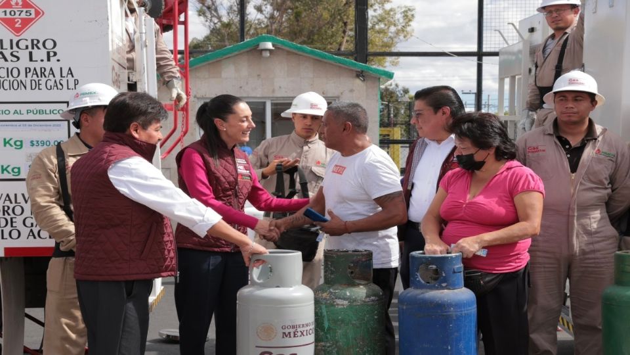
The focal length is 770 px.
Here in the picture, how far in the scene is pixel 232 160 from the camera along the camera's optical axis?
16.2 feet

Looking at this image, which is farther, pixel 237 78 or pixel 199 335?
pixel 237 78

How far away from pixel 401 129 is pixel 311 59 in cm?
353

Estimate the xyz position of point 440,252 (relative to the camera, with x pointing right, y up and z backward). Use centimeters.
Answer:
(70, -42, -434)

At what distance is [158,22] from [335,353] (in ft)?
14.3

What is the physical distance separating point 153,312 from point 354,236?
4.23 meters

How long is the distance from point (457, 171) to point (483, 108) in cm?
1203

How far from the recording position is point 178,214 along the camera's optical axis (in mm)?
4000

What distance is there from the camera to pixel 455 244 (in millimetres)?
4359

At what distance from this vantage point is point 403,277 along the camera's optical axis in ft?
17.0

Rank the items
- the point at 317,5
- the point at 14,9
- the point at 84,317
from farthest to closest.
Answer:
the point at 317,5 > the point at 14,9 > the point at 84,317

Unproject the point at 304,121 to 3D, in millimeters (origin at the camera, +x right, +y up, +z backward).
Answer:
(-82, 447, -6211)

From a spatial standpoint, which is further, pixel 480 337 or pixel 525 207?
pixel 480 337

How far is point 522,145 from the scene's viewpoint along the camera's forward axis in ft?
17.1

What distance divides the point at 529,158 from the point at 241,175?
6.28ft

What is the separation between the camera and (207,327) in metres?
4.75

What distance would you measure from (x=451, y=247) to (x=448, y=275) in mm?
226

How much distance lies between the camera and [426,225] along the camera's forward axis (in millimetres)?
4664

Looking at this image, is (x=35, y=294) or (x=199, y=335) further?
(x=35, y=294)

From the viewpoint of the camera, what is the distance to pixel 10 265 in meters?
5.16

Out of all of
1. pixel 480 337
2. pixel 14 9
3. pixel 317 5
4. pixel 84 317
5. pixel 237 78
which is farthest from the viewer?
pixel 317 5

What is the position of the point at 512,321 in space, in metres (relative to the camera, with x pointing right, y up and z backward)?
(1.13, -0.82, -4.39)

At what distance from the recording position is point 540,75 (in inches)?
258
